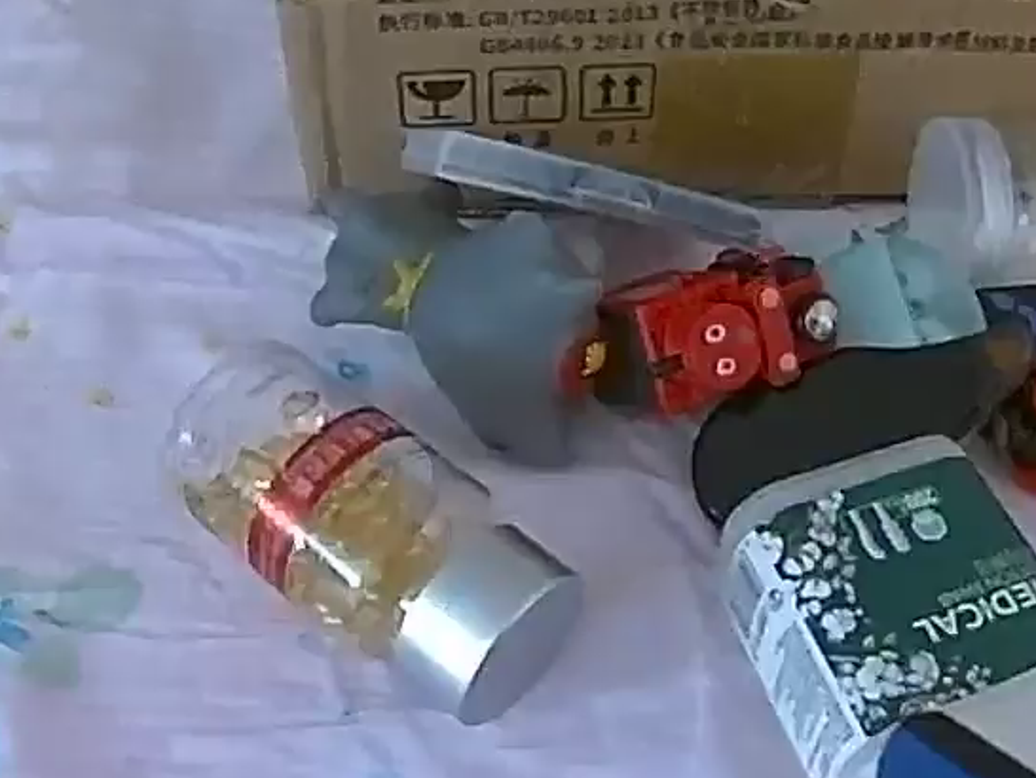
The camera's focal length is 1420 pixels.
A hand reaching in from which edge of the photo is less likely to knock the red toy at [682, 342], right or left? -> Left.
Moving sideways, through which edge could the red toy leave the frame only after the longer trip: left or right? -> Left.
